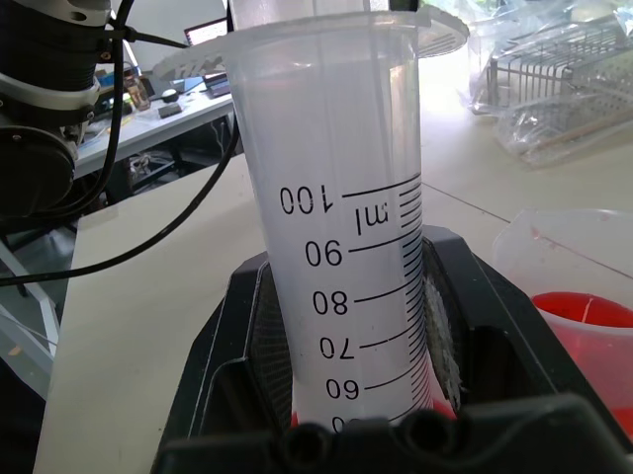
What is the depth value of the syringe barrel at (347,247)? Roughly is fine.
That's 3 in.
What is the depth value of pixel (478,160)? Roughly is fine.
That's 18 in.
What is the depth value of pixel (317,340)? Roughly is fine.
That's 3 in.
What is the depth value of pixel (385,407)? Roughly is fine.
That's 3 in.
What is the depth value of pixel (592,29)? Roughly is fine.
That's 17 in.
